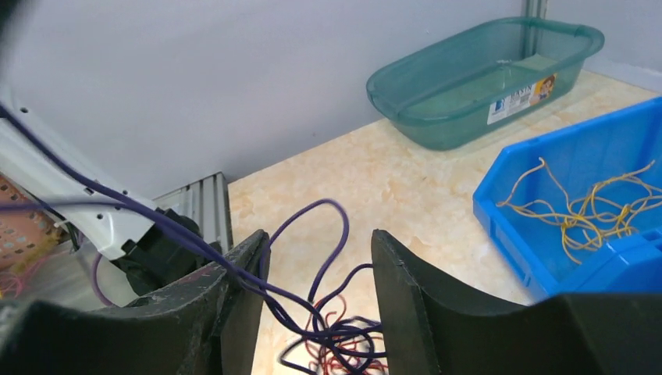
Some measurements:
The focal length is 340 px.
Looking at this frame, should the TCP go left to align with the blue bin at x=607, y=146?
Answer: No
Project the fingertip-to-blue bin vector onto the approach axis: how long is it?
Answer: 19.5 centimetres
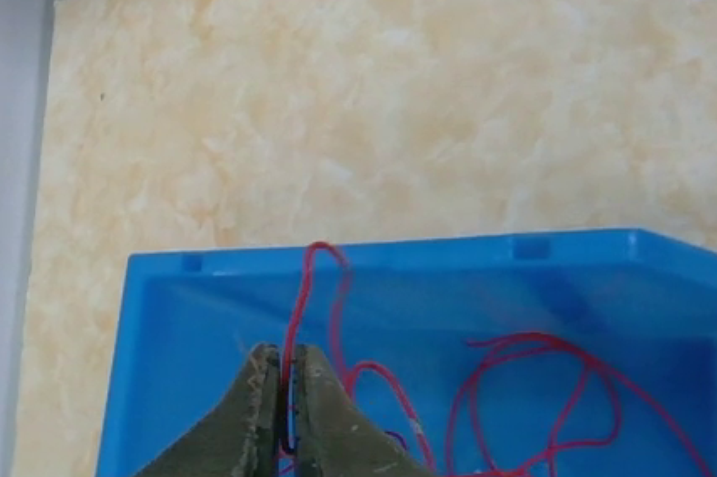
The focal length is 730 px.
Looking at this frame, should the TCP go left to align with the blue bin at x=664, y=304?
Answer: No
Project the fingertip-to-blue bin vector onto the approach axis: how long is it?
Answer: 6.9 centimetres
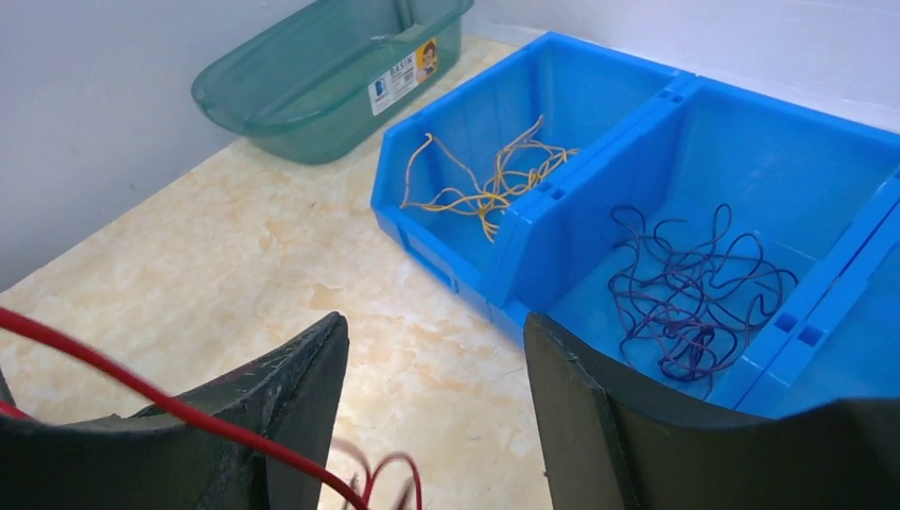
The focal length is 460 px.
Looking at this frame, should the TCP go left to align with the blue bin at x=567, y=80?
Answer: No
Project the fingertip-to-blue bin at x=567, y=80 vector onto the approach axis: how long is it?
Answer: 33.6 centimetres
